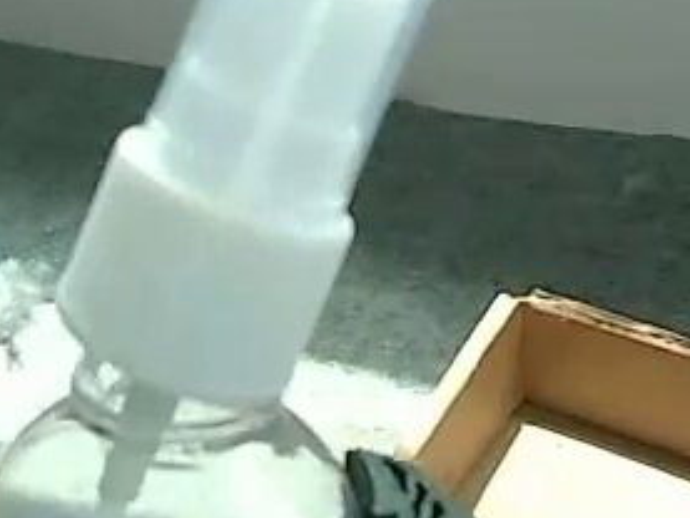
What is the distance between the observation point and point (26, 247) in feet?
1.37

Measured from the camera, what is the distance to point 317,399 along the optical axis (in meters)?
0.36

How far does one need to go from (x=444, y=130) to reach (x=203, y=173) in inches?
14.64

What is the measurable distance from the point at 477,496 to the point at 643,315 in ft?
0.31

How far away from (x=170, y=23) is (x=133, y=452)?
413mm

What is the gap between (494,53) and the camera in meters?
0.45

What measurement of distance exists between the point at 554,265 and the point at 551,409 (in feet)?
0.23

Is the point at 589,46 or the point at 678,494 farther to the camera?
the point at 589,46

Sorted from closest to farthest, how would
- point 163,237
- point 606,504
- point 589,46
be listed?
point 163,237
point 606,504
point 589,46

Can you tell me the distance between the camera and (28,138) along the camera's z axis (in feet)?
1.55

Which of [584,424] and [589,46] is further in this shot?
[589,46]

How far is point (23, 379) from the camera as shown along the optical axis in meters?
0.37

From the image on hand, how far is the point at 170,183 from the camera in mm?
98

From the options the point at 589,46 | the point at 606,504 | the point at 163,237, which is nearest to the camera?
the point at 163,237

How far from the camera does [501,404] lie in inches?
13.34

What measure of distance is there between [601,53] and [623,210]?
2.43 inches

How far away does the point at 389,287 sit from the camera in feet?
1.29

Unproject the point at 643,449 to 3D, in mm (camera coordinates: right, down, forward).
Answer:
(85, 55, 335)

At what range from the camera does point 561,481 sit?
32.8cm

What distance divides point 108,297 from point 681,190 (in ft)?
1.16

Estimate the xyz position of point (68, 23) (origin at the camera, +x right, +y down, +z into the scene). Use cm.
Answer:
(-13.0, -11.1, 51.8)

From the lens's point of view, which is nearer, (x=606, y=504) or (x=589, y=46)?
(x=606, y=504)

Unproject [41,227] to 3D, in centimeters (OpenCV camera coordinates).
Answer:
(-11.8, -1.2, 42.6)
